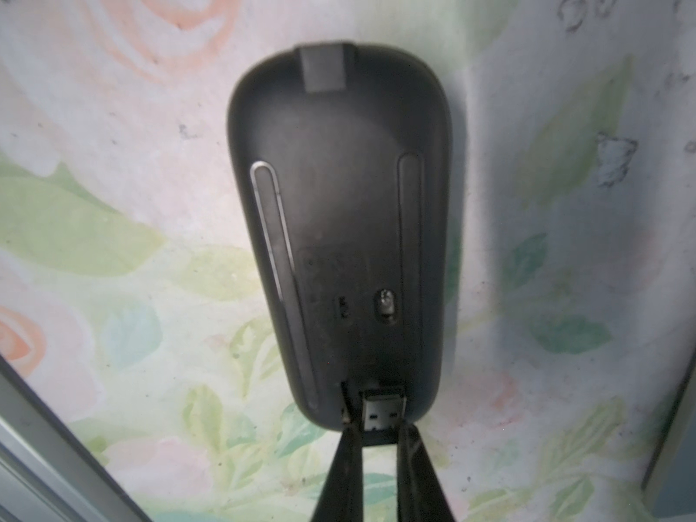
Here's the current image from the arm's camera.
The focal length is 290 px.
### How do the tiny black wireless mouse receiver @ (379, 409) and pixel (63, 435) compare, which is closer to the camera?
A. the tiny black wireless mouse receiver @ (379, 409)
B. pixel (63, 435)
A. the tiny black wireless mouse receiver @ (379, 409)

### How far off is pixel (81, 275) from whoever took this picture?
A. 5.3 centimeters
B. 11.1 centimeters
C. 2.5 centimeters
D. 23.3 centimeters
B. 11.1 centimeters

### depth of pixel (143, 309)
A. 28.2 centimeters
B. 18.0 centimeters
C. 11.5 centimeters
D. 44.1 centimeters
C. 11.5 centimeters

